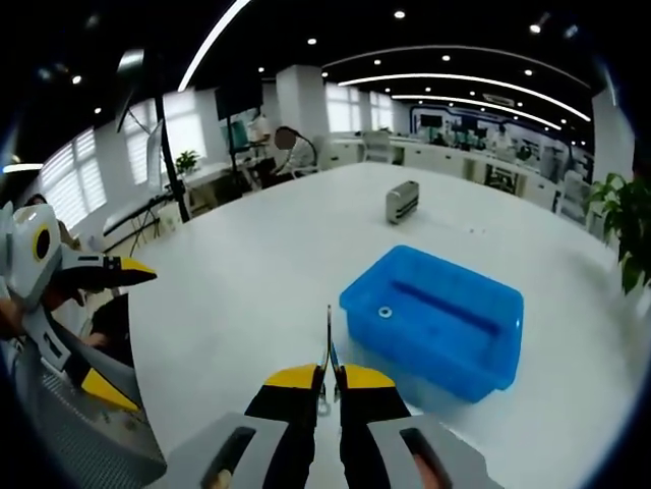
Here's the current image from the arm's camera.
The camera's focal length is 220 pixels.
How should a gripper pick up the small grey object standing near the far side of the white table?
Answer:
Close the jaws gently across its narrower sides and lift it straight up.
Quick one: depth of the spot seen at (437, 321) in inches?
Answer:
8.4
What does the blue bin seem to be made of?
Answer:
It seems to be made of plastic.
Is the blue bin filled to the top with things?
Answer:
No, it's nearly empty.
